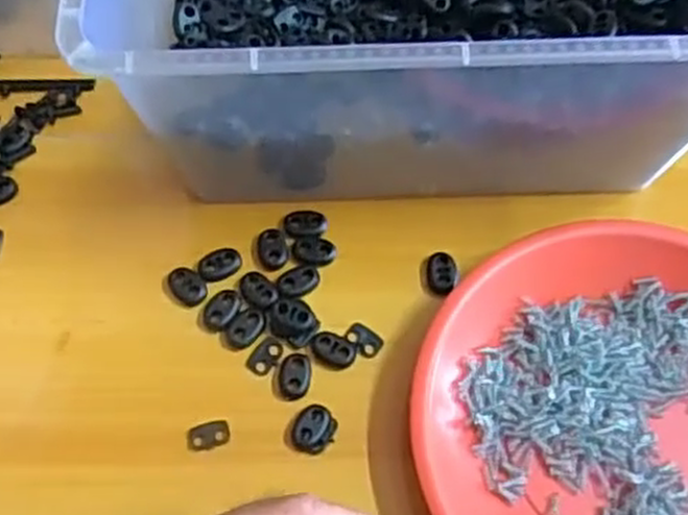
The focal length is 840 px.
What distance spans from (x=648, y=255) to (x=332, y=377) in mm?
164

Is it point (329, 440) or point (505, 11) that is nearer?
point (329, 440)

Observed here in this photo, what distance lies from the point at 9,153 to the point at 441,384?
257mm

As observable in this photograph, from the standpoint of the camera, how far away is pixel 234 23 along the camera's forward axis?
0.436 m

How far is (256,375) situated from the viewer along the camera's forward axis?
39.8 cm

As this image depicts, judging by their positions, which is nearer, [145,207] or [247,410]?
[247,410]

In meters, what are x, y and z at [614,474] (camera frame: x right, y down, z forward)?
(0.120, 0.096, 0.375)

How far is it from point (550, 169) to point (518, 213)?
3.6 centimetres

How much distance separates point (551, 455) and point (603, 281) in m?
0.091

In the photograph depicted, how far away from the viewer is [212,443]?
1.254 ft

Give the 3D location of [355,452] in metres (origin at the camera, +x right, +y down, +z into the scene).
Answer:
(0.005, 0.089, 0.383)

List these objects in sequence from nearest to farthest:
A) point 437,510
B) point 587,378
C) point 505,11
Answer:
point 437,510, point 587,378, point 505,11

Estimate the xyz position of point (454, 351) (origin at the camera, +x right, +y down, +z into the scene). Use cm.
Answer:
(5.1, 4.3, 38.6)

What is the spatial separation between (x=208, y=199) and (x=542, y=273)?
0.567 feet

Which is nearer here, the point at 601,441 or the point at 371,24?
the point at 601,441

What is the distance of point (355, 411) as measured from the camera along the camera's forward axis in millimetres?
391

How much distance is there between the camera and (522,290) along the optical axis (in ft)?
1.324

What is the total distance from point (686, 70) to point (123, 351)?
28.0cm

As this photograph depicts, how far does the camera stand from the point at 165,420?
387 mm

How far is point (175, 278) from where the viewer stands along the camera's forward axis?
1.362 ft

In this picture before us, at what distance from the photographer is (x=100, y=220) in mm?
433

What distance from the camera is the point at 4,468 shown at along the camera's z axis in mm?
374

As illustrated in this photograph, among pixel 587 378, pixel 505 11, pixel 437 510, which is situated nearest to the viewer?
pixel 437 510
